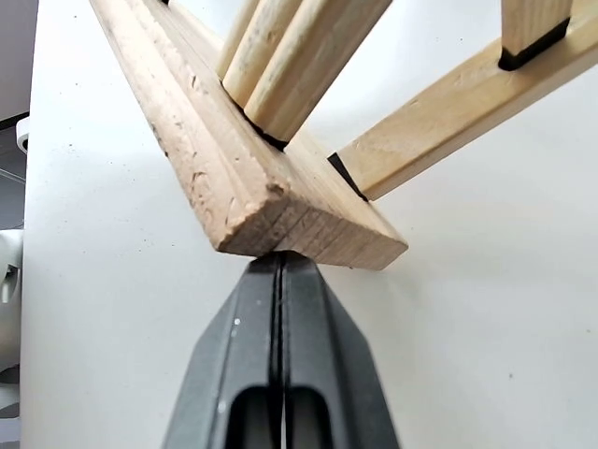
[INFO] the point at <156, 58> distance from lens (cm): 9.7
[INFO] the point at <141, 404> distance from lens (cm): 16.2
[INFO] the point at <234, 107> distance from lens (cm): 9.2
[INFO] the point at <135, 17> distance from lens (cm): 11.2
